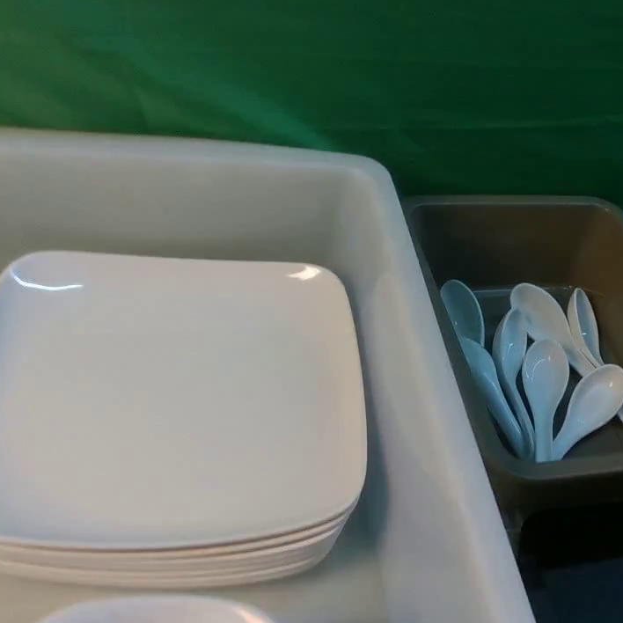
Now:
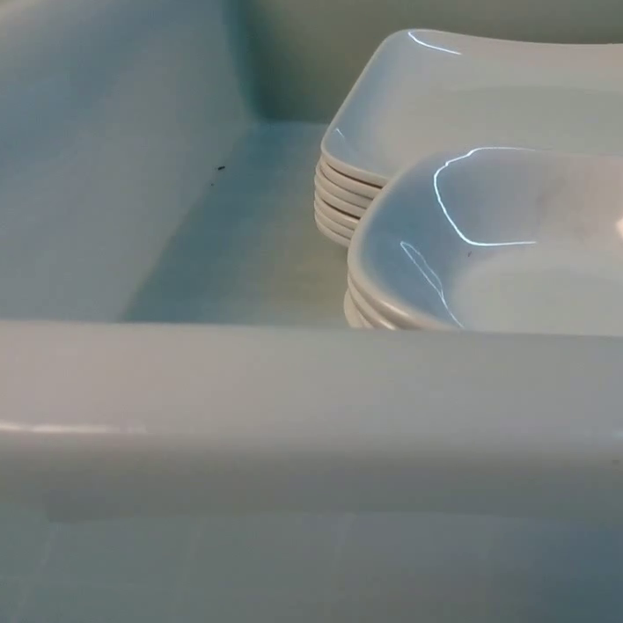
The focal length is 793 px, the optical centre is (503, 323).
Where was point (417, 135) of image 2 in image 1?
[37, 441]
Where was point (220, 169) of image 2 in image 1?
out of view
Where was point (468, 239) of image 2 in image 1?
out of view
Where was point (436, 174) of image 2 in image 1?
out of view
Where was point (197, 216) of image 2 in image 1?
out of view
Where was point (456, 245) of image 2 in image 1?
out of view
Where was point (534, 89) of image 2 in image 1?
[162, 333]
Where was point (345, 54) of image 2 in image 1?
out of view
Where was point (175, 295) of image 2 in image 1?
out of view
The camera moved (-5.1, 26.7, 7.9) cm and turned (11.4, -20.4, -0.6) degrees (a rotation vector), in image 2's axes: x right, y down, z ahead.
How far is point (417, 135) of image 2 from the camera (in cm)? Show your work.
Same point in image 1: (37, 441)
Lens distortion: small
Without the rotation = (37, 441) rotated by (-11.4, 20.4, 0.6) degrees = (349, 581)
Shift in y = 581 - 135 = 446 px
Pixels from centre = 581 - 323 = 258 px
Depth = (focal length * move down - pixels from centre * move ahead) / shift = (793 * 26.7 - 258 * 7.9) / 446 = (21173.1 - 2038.2) / 446 = 19134.9 / 446 = 42.9 cm
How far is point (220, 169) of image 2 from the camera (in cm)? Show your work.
Same point in image 1: out of view, so can't triangulate
Depth ≈ 53.0 cm
